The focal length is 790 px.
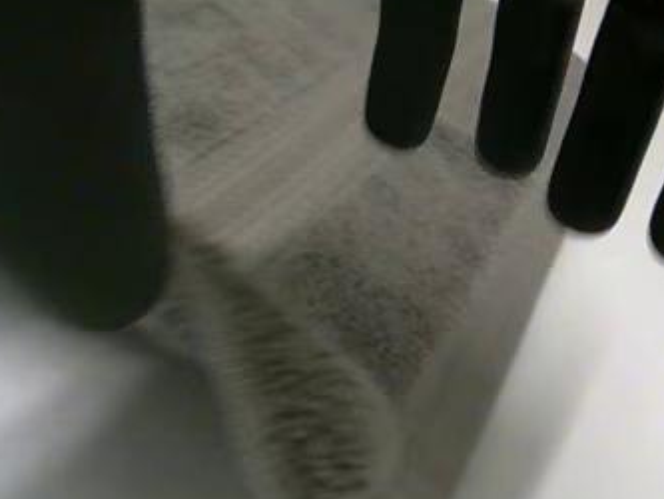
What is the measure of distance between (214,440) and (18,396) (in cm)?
3.9

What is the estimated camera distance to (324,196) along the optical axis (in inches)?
9.64

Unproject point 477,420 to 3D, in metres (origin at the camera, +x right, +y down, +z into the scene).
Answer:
(0.038, 0.045, 0.202)

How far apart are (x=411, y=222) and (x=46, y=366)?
4.92 inches

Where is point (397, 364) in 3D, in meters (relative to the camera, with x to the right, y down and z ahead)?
(0.017, 0.030, 0.205)

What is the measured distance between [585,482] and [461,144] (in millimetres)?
148

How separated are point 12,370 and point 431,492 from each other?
93 millimetres

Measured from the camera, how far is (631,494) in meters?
0.204

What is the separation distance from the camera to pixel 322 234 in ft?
0.759

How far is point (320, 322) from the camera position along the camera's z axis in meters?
0.205

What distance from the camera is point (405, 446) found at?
0.186m

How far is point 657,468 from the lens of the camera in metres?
0.216

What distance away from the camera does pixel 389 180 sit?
10.48 inches

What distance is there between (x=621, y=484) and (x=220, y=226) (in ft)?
0.426

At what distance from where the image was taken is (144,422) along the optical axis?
165 millimetres

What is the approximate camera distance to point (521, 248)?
0.885 feet

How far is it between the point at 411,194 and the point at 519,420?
9.0 centimetres

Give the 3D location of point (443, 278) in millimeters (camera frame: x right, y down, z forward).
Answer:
(34, 9, 239)
